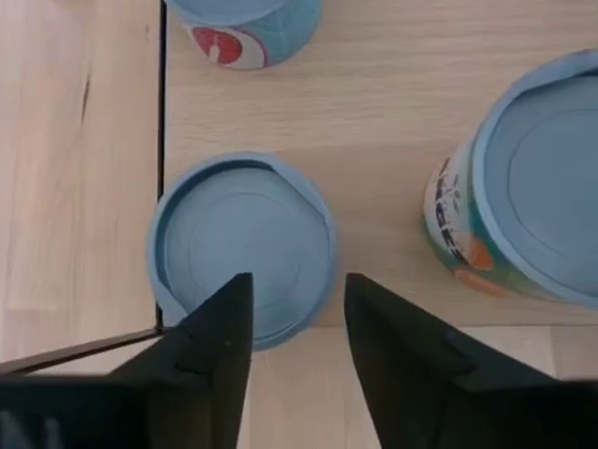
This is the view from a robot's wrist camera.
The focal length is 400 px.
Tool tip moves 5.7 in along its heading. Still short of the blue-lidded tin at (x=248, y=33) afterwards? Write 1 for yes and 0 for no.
0

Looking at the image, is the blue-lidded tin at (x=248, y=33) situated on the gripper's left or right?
Left.

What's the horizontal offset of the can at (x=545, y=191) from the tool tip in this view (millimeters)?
Right 58 mm.

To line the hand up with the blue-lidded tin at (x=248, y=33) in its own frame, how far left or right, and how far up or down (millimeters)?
Left 16 mm / up 71 mm.

